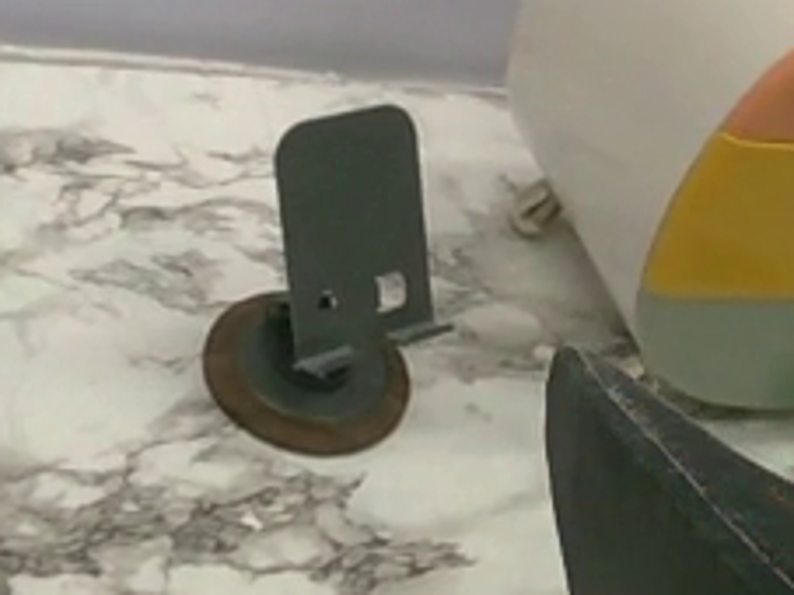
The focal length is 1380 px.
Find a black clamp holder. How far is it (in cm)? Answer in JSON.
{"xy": [306, 369], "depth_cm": 55.8}
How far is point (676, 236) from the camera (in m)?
0.544
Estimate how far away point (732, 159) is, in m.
0.519
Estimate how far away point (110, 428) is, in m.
0.570
